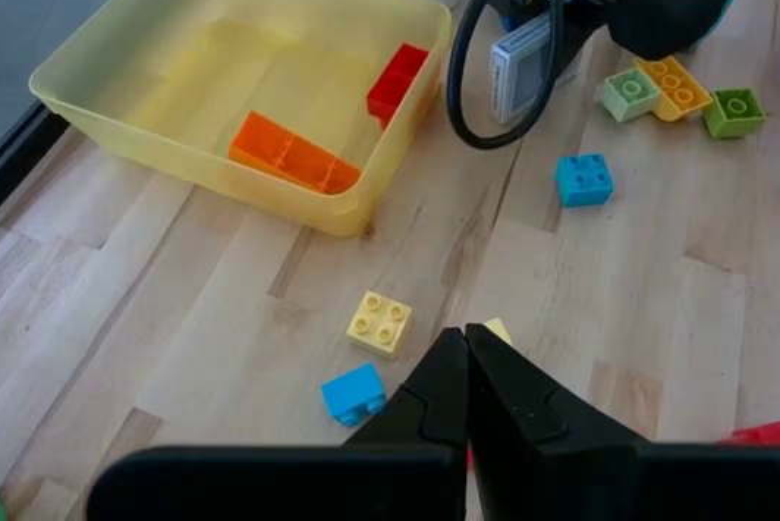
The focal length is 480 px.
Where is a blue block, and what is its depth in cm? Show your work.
Pixel: (352, 394)
Edges: (328, 410), (381, 384)
Size in pixels = √((381 - 328)² + (410 - 384)²) = 59 px
Actual size ≈ 3.2 cm
Distance from the camera = focal length · actual size / size in pixels = 480 · 3.2 / 59 = 26.0 cm
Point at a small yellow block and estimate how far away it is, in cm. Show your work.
Pixel: (381, 316)
Edges: (355, 315), (404, 334)
Size in pixels = √((404 - 355)² + (334 - 315)²) = 53 px
Actual size ≈ 3.3 cm
Distance from the camera = focal length · actual size / size in pixels = 480 · 3.3 / 53 = 29.9 cm
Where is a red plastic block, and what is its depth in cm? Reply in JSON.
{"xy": [776, 433], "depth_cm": 25.3}
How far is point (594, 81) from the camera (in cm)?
40.5
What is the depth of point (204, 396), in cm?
29.6
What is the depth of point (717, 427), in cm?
28.3
